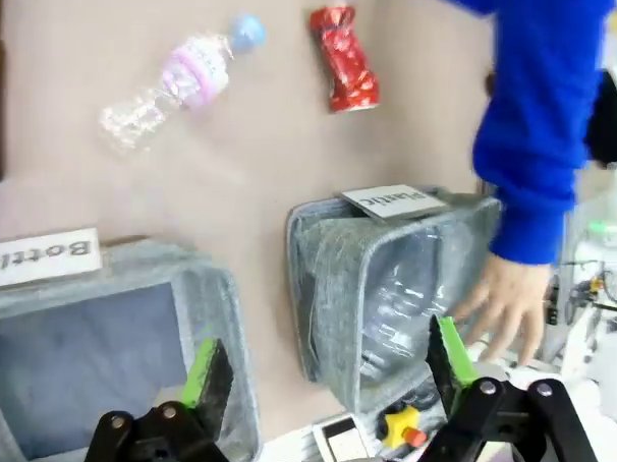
Operator: Verify: point <528, 266> has smaller depth from the camera than point <388, 39>. Yes or no?
Robot: Yes.
Operator: How far does point <51, 387> lie from the point of view of this shot?
Robot: ~0.263 m.
Operator: depth of point <136, 300>
Robot: ~0.307 m.
Operator: Say the depth of point <539, 327>.
Robot: ~0.348 m.
Operator: the depth at point <544, 64>?
Robot: ~0.254 m.
